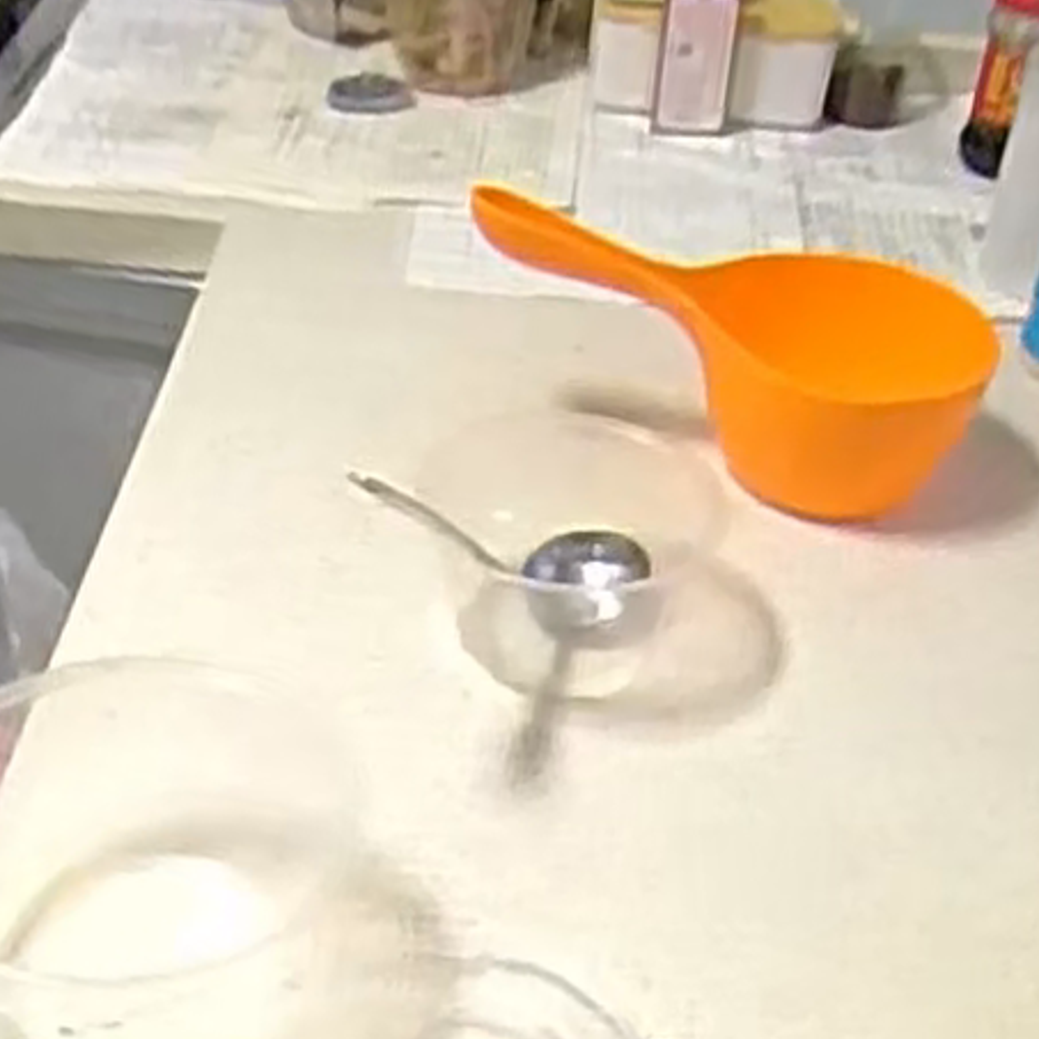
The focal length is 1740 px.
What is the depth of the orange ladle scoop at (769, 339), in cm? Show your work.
Edge pixels: (480, 237), (998, 336)
True size ~ 28.9 cm
Apparent size = sqrt((998 - 480)**2 + (336 - 237)**2) = 527 px
Depth = focal length * true size / apparent size = 1740 * 28.9 / 527 = 95.4 cm
